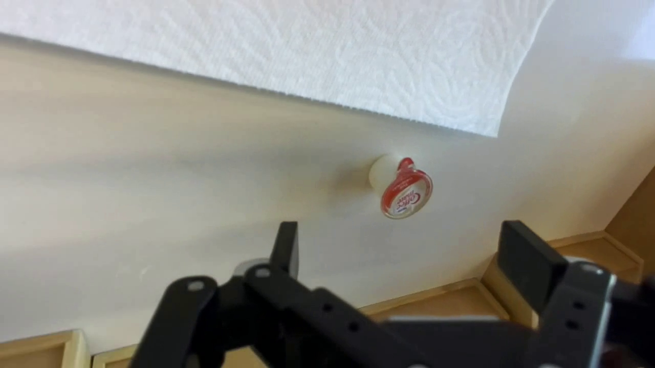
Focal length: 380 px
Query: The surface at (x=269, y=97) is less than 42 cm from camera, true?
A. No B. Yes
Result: B
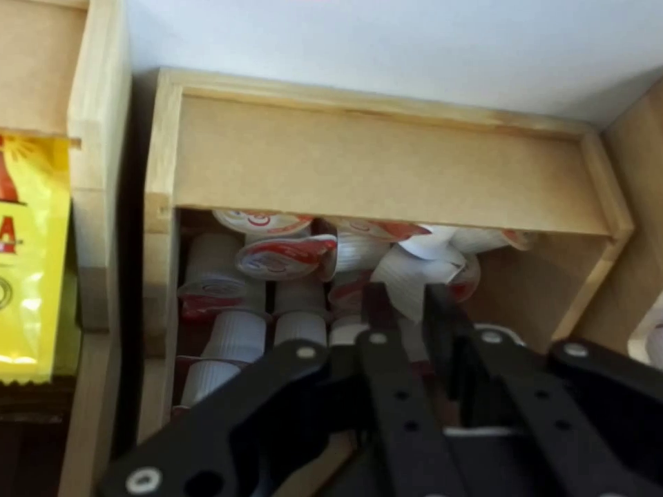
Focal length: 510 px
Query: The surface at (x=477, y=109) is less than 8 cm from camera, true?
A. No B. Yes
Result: A
